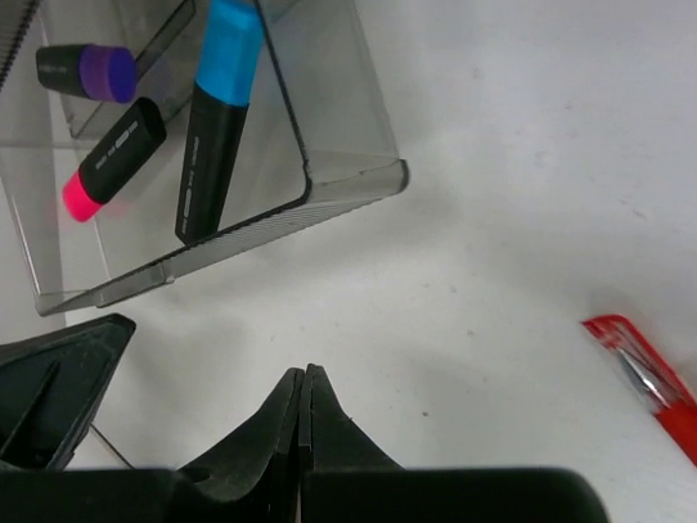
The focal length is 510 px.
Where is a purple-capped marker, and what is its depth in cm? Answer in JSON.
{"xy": [89, 71], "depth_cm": 24.7}
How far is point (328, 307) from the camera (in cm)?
27.1
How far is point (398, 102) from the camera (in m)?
0.22
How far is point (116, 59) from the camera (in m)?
0.24
